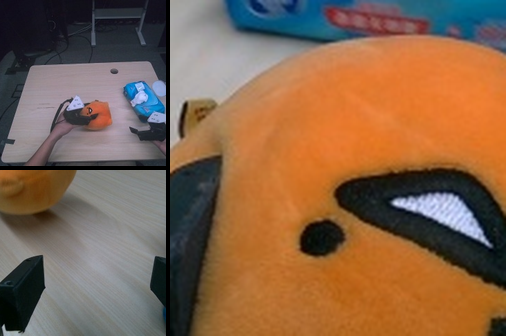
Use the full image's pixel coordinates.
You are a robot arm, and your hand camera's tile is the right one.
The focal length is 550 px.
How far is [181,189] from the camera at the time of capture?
8.4cm

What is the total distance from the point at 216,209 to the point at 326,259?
21 mm

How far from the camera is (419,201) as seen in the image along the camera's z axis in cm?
7.7

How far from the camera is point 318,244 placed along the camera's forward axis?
0.076 metres

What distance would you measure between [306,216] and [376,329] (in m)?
0.018

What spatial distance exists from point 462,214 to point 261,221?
2.9 centimetres

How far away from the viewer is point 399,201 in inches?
3.03

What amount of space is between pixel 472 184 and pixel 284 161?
28 millimetres

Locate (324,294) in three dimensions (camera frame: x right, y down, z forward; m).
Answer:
(-0.002, 0.017, 0.073)

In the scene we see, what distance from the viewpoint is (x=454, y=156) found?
8.0 centimetres

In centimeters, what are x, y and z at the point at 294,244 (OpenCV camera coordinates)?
(-0.6, 1.1, 7.7)

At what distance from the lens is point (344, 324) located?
0.234 ft

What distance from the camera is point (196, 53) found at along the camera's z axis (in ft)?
1.075

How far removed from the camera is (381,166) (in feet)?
0.260
